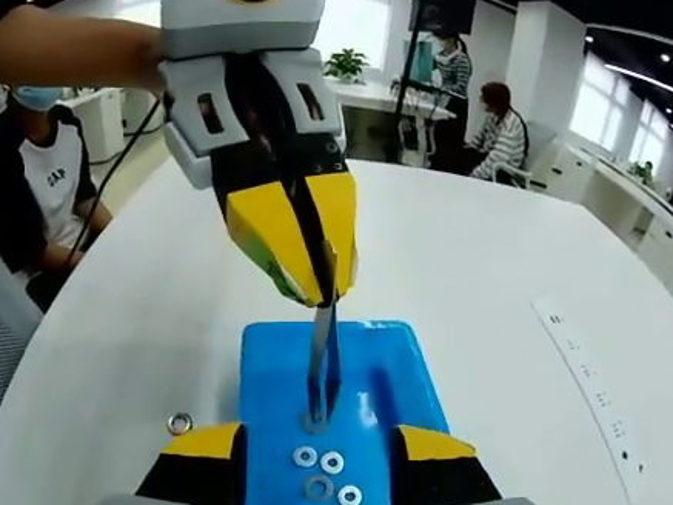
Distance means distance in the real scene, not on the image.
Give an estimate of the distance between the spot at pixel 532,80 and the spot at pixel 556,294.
399.8 cm
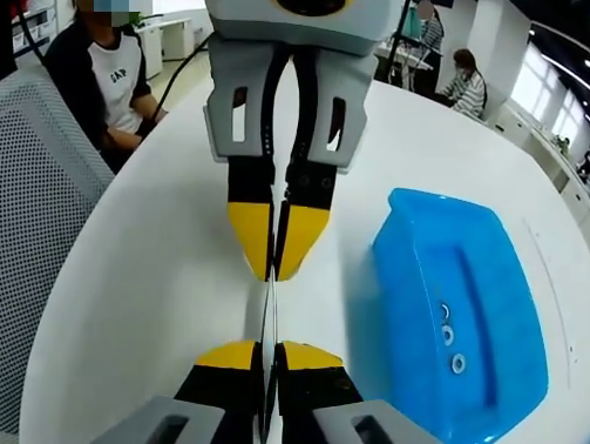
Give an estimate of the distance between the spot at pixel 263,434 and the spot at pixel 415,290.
11.2 cm
